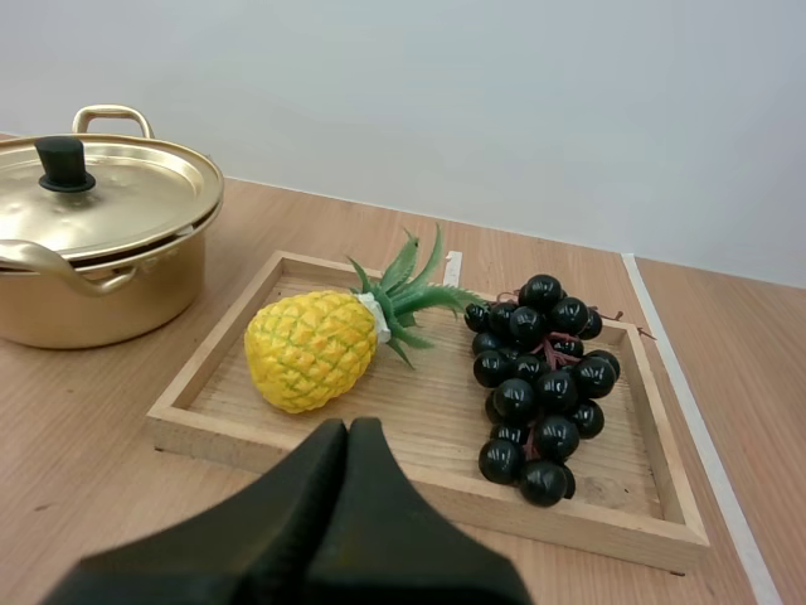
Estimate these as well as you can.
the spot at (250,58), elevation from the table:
5 in
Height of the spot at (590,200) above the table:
2 in
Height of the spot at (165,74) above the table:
4 in
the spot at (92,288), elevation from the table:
2 in
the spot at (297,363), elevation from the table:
2 in
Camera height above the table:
9 in
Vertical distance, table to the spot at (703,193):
3 in
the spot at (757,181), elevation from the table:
4 in
